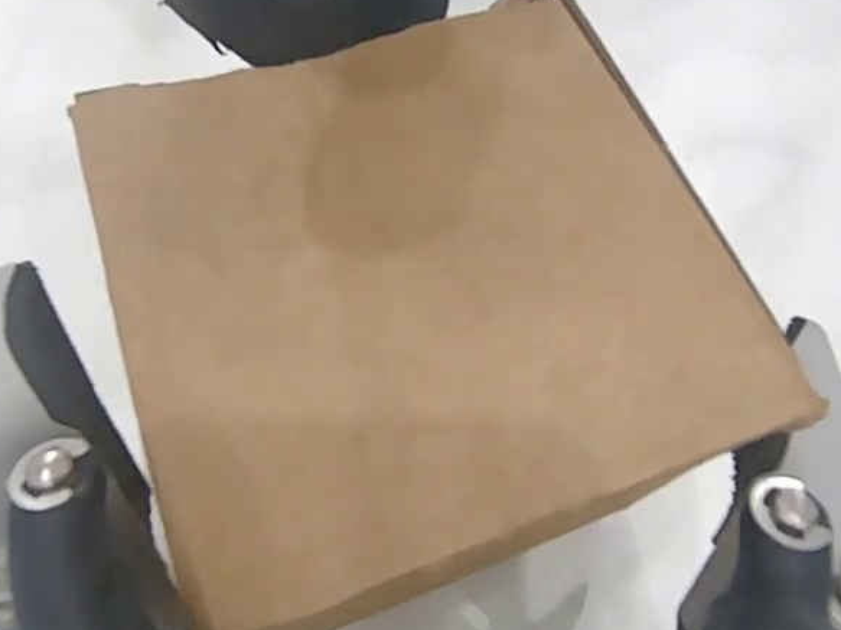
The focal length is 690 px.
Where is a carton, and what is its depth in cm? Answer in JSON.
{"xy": [420, 329], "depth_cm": 8.2}
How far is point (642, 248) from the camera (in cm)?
8.8
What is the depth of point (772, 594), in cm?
7.0
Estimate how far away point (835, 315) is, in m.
0.183
